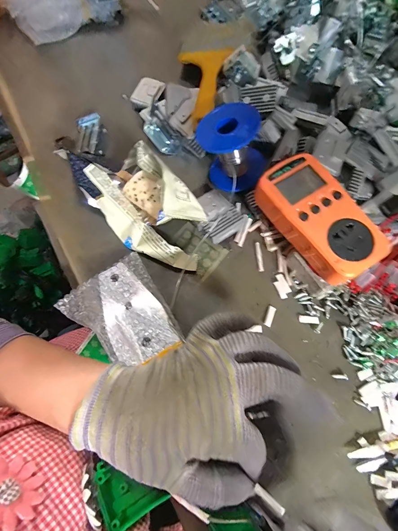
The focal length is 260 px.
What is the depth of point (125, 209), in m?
0.263
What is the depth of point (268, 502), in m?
0.173
